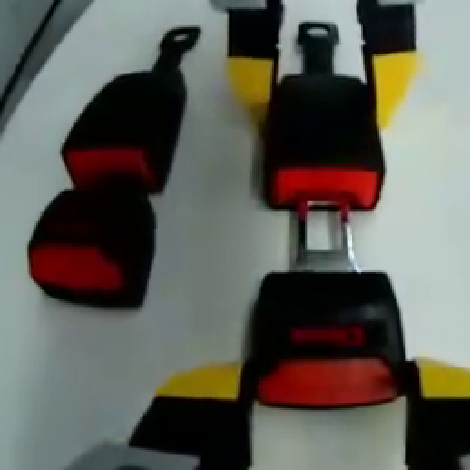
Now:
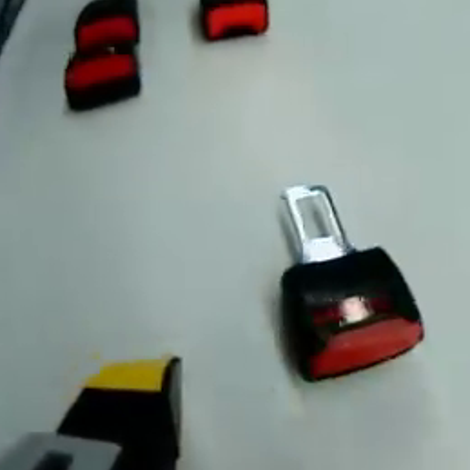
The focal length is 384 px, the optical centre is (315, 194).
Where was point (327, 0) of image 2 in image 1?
out of view
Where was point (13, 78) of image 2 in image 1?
[6, 181]
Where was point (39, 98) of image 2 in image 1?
[21, 240]
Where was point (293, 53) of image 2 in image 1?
[407, 265]
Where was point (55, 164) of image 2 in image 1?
[22, 378]
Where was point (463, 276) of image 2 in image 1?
out of view
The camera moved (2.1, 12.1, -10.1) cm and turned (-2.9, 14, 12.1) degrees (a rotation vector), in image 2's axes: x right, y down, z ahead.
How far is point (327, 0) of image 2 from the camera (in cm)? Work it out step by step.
Same point in image 1: out of view, so can't triangulate
Depth ~ 32.4 cm
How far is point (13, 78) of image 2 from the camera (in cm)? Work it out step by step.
Same point in image 1: (6, 181)
Lens distortion: too large to triangulate
Depth ~ 22.8 cm
